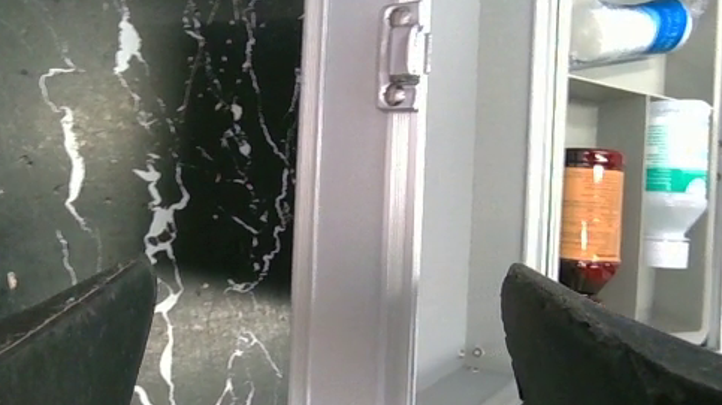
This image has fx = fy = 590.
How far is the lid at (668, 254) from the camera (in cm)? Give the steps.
Physical size ≈ 2.5 cm
Edges: (645, 254), (688, 254)
Size in the image = 688 - 645 = 43 px
Distance from the camera = focal length * physical size / size in the image = 590 * 2.5 / 43 = 34.3 cm
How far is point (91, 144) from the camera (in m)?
0.30
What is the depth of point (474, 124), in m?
0.30
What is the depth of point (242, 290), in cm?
34.3
